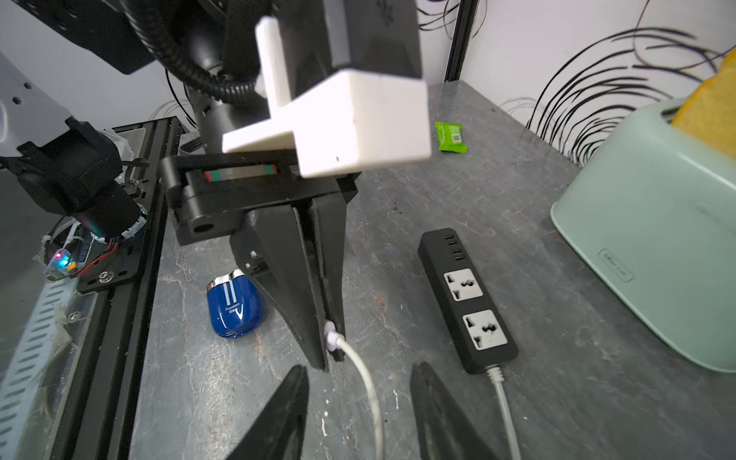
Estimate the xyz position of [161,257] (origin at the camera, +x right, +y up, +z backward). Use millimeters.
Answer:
(-280, -37, -362)

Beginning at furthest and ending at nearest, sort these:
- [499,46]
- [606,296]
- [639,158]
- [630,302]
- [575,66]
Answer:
[499,46] → [575,66] → [606,296] → [630,302] → [639,158]

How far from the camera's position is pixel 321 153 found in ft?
0.217

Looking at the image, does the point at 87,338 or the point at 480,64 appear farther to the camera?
the point at 480,64

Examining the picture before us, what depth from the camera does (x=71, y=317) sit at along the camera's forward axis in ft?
1.001

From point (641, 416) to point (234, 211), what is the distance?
39.2 cm

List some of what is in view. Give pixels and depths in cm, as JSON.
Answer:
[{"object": "black power strip", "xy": [466, 298], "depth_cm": 28.7}]

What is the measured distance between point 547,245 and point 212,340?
0.451m

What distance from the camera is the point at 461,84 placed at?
67.6 centimetres

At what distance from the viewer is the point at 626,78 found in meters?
0.405

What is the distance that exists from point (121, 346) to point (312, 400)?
0.747ft

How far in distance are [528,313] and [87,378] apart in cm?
49.4

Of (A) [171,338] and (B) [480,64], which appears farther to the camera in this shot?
(B) [480,64]

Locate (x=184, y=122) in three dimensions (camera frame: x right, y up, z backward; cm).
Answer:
(-41.5, 23.4, -60.6)

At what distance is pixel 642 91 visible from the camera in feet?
1.285

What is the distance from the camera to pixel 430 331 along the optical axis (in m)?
0.296

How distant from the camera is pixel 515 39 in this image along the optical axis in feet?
1.830

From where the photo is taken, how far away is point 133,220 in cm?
37.0
